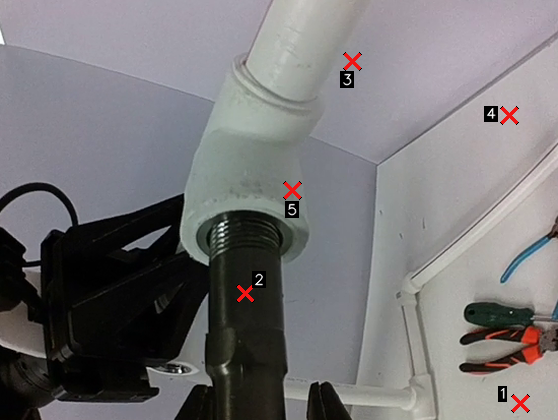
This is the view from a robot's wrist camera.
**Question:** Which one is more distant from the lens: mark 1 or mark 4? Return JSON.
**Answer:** {"answer": "mark 4"}

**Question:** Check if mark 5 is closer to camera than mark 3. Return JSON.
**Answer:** {"answer": true}

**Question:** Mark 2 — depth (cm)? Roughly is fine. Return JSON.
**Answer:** {"answer_cm": 8}

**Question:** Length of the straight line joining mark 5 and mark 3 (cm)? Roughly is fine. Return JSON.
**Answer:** {"answer_cm": 53}

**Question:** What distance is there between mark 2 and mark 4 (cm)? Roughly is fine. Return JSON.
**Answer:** {"answer_cm": 53}

